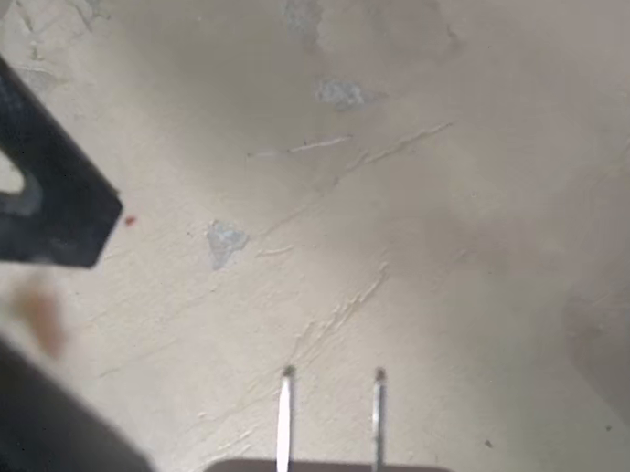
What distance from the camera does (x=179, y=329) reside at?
0.225 meters

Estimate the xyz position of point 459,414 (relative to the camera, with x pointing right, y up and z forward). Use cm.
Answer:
(4.8, -5.6, 19.9)

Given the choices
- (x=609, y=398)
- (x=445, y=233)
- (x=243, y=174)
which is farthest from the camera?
(x=243, y=174)

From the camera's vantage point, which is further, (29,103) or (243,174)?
(243,174)

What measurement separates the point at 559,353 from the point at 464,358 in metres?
0.031

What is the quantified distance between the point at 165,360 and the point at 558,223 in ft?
0.480

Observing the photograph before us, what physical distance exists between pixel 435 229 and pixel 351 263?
0.032 meters

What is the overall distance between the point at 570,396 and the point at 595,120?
0.093 m

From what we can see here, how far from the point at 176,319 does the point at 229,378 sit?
3.0 cm

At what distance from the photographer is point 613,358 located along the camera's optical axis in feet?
0.648

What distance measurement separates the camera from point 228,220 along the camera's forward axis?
236 mm

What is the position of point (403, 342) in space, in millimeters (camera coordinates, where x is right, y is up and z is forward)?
(31, -36, 210)

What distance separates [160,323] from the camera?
22.7 cm

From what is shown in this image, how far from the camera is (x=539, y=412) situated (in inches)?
7.70

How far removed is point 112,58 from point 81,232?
0.176 meters

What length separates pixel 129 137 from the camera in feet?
0.838

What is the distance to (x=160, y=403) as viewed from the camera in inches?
8.53

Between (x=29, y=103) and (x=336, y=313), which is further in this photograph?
(x=336, y=313)

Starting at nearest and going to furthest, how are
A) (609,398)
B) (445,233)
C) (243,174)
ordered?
(609,398), (445,233), (243,174)

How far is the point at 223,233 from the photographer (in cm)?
23.5

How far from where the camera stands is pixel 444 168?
22.9 cm

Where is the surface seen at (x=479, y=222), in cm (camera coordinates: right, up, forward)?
(5.8, 0.3, 22.0)

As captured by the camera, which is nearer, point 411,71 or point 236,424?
point 236,424
